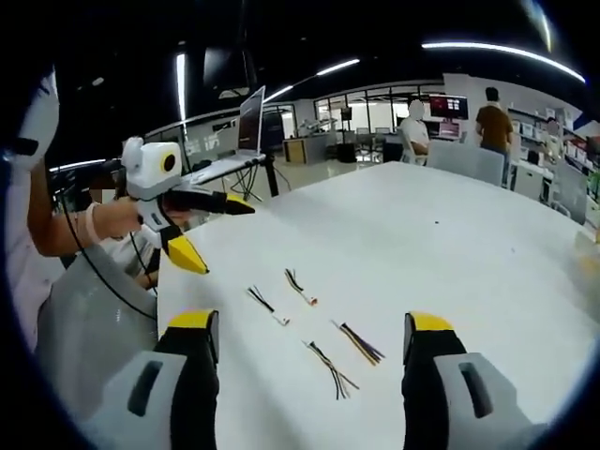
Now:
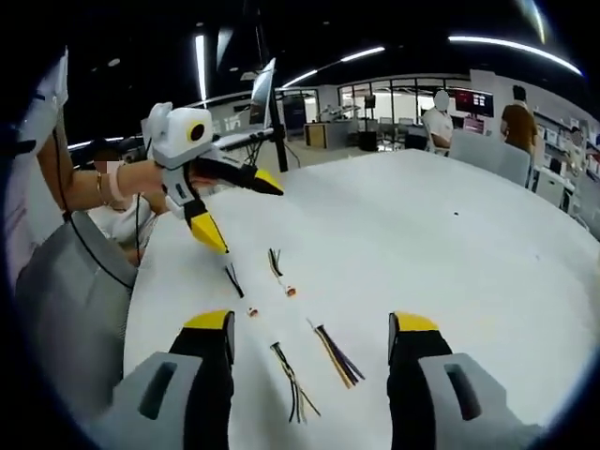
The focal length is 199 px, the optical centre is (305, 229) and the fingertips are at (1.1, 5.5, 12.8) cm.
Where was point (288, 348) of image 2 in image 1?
[322, 344]
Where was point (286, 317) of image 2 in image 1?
[313, 322]
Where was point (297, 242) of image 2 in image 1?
[307, 260]
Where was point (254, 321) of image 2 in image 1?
[288, 328]
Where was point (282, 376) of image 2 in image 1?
[323, 366]
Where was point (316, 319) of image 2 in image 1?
[339, 320]
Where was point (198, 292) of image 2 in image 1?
[228, 311]
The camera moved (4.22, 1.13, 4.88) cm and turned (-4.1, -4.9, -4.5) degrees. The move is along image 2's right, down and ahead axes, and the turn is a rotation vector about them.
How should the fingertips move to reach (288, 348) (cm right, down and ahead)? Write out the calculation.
In image 1: (322, 344)
Lens distortion: too large to triangulate
Depth ≈ 15.8 cm
Right of the camera ≈ -1.6 cm
Down from the camera ≈ 10.9 cm
Offset = (right, down, depth) − fingertips = (-1.6, 10.9, 15.8) − (1.1, 5.5, 12.8) = (-2.7, 5.4, 3.0) cm
Is that point where the fingertips would close? no
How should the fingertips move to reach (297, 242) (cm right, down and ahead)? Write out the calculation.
In image 1: (307, 260)
Lens distortion: small
Corrected for the turn = (307, 260) rotated by (4.1, 4.9, 4.5) degrees = (322, 246)
Disparity in x = 322 − 297 = 25 px
Pixels from centre = 322 − 305 = 17 px
Depth = (focal length × move right − pixels from centre × move ahead) ÷ disparity = (199 × 4.22 − 17 × 4.88) ÷ 25 = (839.78 − 82.96) ÷ 25 = 756.82 ÷ 25 = 30.3 cm
Right of the camera = (x − centre x) × depth ÷ focal length = (297 − 305) × 30.3 ÷ 199 = -1.2 cm
Down from the camera = (y − centre y) × depth ÷ focal length = (242 − 229) × 30.3 ÷ 199 = 2.0 cm
Offset = (right, down, depth) − fingertips = (-1.2, 2.0, 30.3) − (1.1, 5.5, 12.8) = (-2.3, -3.5, 17.5) cm
Is that point where the fingertips would close? no
